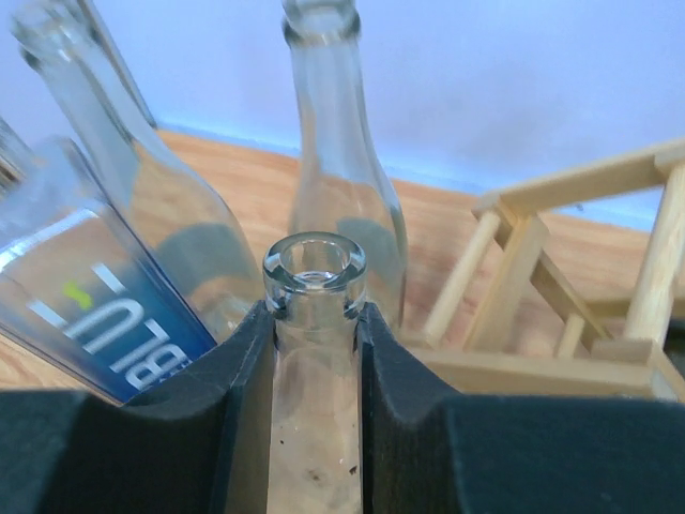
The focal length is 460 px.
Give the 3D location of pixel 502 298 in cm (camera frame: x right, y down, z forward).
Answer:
(8.9, 2.3, 25.6)

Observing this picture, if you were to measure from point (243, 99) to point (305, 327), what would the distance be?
18.41 inches

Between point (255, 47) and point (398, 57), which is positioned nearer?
point (398, 57)

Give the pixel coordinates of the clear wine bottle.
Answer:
(314, 282)

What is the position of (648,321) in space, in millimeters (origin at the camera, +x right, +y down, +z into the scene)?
(106, 22, 159)

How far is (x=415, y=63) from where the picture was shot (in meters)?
0.429

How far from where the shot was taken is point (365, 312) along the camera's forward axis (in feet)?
0.439

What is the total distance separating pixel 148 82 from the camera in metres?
0.579

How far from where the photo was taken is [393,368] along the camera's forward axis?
0.090 m

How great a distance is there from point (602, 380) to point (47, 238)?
0.191 meters

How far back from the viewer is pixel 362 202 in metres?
0.258

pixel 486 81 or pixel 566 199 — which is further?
pixel 486 81

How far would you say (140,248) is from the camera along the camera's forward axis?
18.2 cm

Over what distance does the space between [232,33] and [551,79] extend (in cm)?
31.4

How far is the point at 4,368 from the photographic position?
430 millimetres

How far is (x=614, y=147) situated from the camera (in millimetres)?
426

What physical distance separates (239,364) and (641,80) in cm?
41.7

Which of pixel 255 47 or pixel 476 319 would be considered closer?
pixel 476 319
